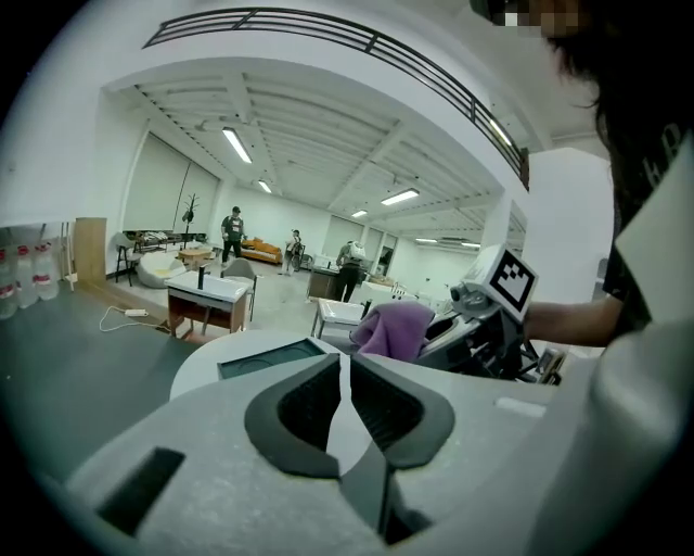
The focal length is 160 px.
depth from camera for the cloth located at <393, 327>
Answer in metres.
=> Roughly 0.170 metres.
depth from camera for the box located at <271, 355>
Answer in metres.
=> Roughly 0.349 metres.
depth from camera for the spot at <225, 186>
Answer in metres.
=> Roughly 4.151 metres.
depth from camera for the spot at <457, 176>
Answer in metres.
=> Roughly 2.068 metres.
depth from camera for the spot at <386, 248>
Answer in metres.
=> Roughly 5.018 metres.
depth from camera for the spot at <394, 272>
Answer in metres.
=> Roughly 5.056 metres.
